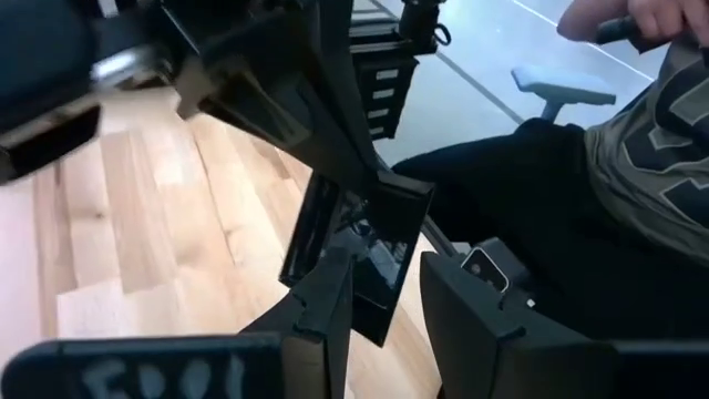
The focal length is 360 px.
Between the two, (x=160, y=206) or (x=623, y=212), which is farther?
(x=623, y=212)

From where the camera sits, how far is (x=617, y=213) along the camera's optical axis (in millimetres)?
655

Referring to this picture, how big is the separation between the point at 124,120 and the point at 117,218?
158 millimetres

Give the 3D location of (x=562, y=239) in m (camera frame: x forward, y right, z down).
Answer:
(0.650, 0.373, 0.067)

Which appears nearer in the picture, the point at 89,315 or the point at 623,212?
the point at 89,315

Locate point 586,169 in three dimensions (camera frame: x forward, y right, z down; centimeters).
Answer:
(71.6, 46.0, -6.9)

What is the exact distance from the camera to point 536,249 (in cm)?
65.1

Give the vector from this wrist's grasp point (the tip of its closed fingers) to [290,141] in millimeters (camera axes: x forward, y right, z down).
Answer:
(28, -36, -43)

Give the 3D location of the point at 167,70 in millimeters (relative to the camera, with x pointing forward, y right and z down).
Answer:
(115, -61, -43)

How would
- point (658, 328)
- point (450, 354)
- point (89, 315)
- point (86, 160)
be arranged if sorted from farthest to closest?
point (658, 328), point (86, 160), point (89, 315), point (450, 354)

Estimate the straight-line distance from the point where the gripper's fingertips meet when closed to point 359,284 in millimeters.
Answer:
39

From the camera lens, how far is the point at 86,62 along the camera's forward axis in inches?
3.24

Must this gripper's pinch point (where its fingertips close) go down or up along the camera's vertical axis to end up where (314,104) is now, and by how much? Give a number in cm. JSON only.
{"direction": "up", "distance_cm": 5.4}

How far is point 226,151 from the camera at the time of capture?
0.419 metres

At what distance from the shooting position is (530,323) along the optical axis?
64 millimetres

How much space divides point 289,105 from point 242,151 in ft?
1.051

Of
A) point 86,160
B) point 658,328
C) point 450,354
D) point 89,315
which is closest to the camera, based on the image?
point 450,354

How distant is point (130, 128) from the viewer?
0.423 metres

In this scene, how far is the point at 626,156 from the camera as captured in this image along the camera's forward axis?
655 millimetres

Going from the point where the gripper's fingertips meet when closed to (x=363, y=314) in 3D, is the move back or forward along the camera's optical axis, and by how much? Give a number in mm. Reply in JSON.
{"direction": "forward", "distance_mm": 31}

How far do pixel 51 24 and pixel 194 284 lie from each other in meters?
0.262

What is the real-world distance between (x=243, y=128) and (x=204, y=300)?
0.673ft

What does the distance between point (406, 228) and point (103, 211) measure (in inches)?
12.97

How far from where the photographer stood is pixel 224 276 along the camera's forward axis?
12.37 inches

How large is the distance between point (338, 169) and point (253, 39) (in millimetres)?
55

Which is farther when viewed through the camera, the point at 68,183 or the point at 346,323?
the point at 68,183

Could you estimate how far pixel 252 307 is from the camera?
0.300 m
